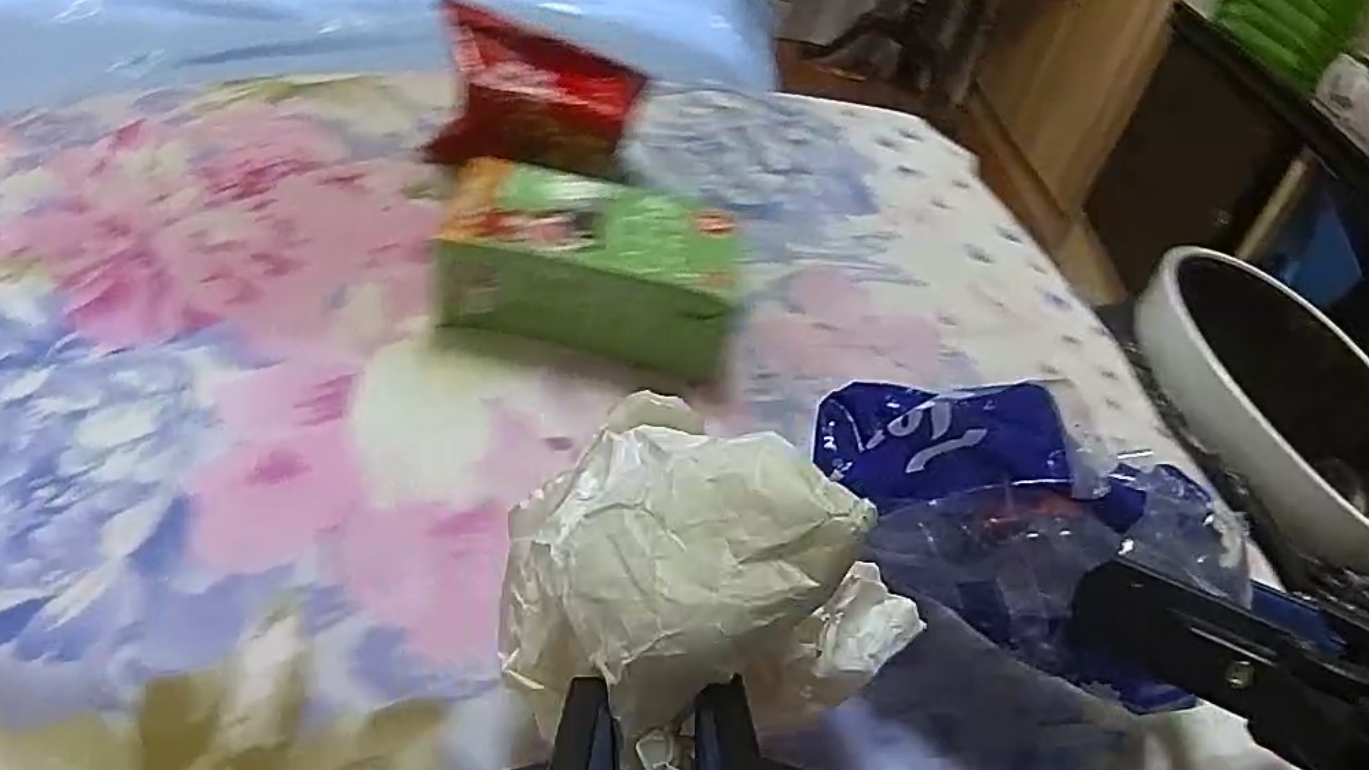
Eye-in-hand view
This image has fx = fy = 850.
Measured end to end, the green carton near (629, 276) is approximately 8.3 cm.
The green carton near (629, 276) has a depth from the camera of 22.3 cm.
The distance from the red snack wrapper near (545, 102) to the green carton near (629, 276) is 8.1 cm.
